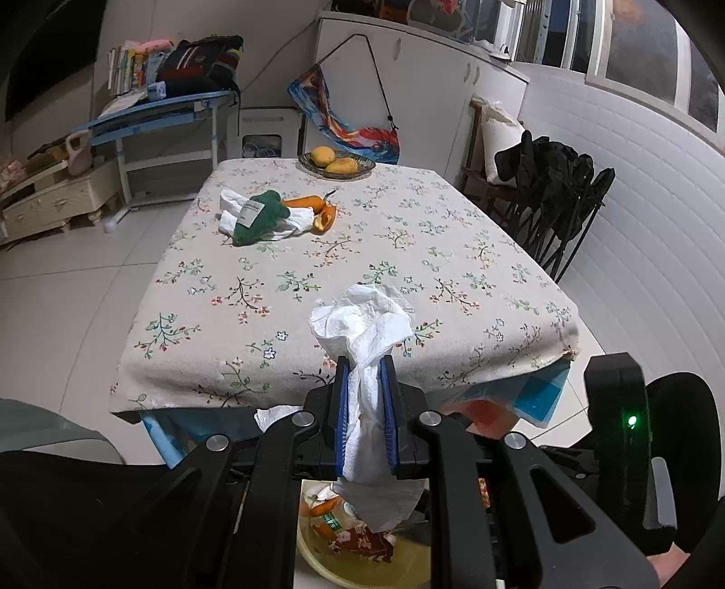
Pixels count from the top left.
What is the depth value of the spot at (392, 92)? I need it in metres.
Approx. 1.070m

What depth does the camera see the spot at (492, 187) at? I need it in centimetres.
Approx. 119.8cm

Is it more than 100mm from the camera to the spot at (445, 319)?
Yes

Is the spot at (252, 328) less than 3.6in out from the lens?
No

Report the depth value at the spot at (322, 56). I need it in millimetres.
Approx. 894mm

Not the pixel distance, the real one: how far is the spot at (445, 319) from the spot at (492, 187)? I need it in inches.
Approx. 49.0in

